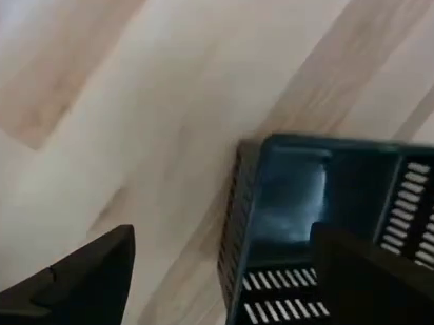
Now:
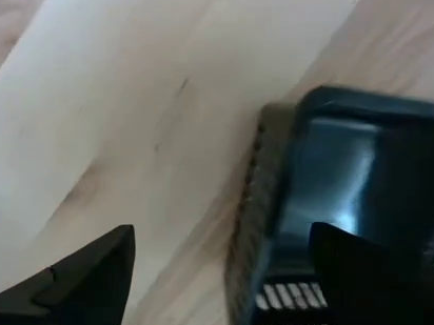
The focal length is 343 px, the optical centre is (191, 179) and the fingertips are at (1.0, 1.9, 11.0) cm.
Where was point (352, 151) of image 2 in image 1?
[305, 171]
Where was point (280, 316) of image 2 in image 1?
[262, 294]
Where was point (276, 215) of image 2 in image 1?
[252, 220]
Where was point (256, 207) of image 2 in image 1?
[240, 214]
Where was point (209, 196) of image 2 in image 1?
[203, 207]
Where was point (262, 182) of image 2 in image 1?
[243, 195]
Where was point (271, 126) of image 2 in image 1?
[245, 155]
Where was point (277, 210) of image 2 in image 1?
[253, 216]
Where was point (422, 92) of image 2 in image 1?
[348, 127]
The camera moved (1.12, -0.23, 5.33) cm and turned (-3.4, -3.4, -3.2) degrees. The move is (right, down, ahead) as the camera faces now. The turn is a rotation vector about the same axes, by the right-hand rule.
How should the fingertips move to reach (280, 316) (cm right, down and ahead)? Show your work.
Match in image 1: (262, 294)
Lens distortion: small
With the camera's turn undone = (262, 294) rotated by (3.4, 3.4, 3.2) degrees = (276, 277)
Disparity in y = 277 - 316 = -39 px
Pixels from centre = 277 - 179 = 98 px
Depth = (focal length * move down - pixels from centre * move ahead) / disparity = (343 * (-0.23) - 98 * 5.33) / (-39) = (-78.89 - 522.34) / (-39) = -601.23 / (-39) = 15.4 cm
Right of the camera = (x - centre x) * depth / focal length = (280 - 191) * 15.4 / 343 = 4.0 cm
Down from the camera = (y - centre y) * depth / focal length = (316 - 179) * 15.4 / 343 = 6.2 cm
Offset = (right, down, depth) - fingertips = (4.0, 6.2, 15.4) - (1.0, 1.9, 11.0) = (3.0, 4.3, 4.4) cm
Would closing now pinch that exact spot? no
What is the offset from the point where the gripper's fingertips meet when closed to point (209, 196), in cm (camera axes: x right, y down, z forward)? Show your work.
Match in image 1: (203, 207)
Lens distortion: small, but the parallax is too slight for a reliable depth
Estimated depth ~ 15.5 cm
Right of the camera = (x - centre x) * depth / focal length = (209 - 191) * 15.5 / 343 = 0.8 cm
Down from the camera = (y - centre y) * depth / focal length = (196 - 179) * 15.5 / 343 = 0.8 cm
Offset = (right, down, depth) - fingertips = (0.8, 0.8, 15.5) - (1.0, 1.9, 11.0) = (-0.2, -1.1, 4.5) cm
Would closing now pinch that exact spot? no
